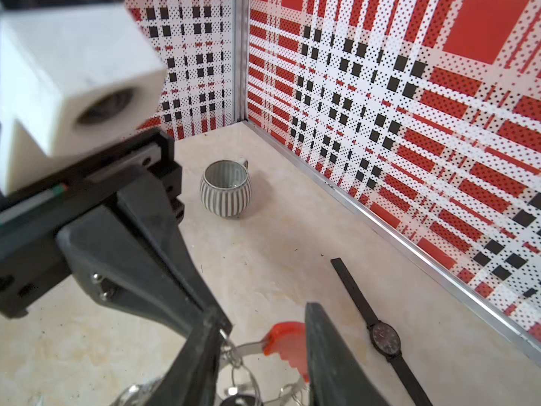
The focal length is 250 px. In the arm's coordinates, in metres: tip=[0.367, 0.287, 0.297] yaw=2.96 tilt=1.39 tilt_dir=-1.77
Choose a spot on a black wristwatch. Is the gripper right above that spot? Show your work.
Black wristwatch: at (385, 338)
Going straight down, the gripper lands: below the image
Error right in the image ≈ 0.205 m
Error up in the image ≈ 0.115 m
Image right, in the arm's axes = (cos(yaw), sin(yaw)) = (cos(2.96), sin(2.96)) = (-0.984, 0.181)
Image up, in the arm's axes = (-sin(yaw), cos(yaw)) = (-0.181, -0.984)
Move = error right × image right + error up × image up = 0.205 × (-0.984, 0.181) + 0.115 × (-0.181, -0.984) = (-0.223, -0.076) m
Goal = tip + move = (0.367, 0.287) + (-0.223, -0.076) = (0.144, 0.211) m
Length of the move = √((-0.223)² + (-0.076)²) = 0.236 m
Lined up (within 0.02 m)? 0.236 ≥ 0.02, so no
